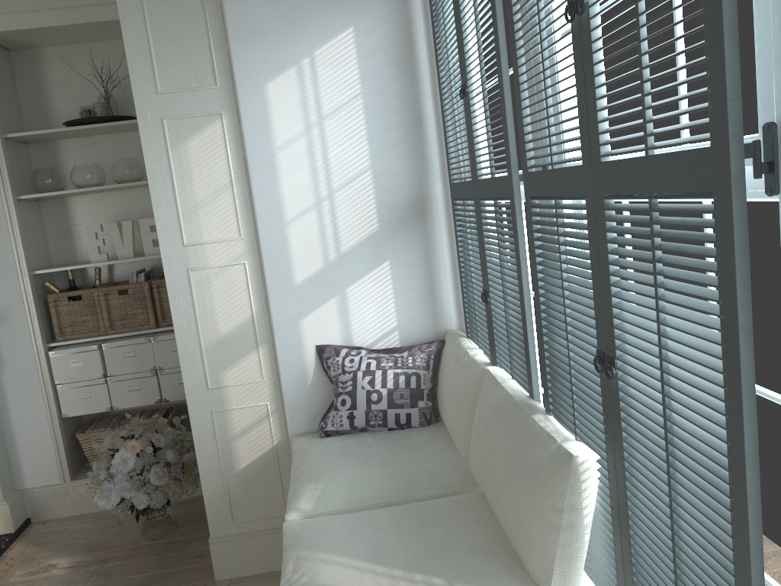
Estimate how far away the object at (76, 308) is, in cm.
383.0
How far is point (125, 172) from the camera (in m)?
3.722
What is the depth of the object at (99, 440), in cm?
399.0
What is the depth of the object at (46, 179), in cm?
375.4
